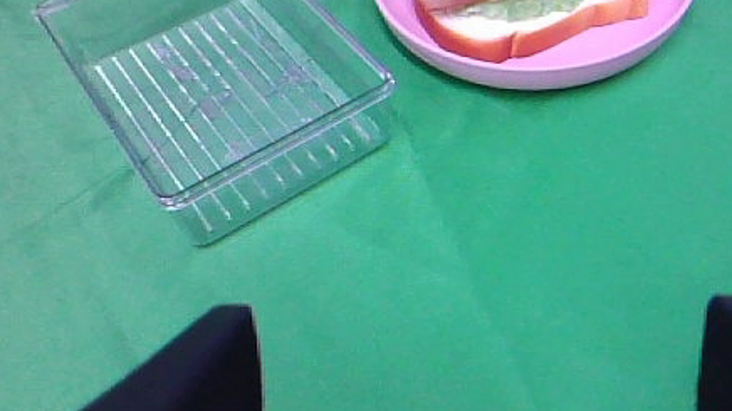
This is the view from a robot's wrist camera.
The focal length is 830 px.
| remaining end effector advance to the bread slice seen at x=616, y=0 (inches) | 16.3 |
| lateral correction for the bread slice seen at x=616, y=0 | right |
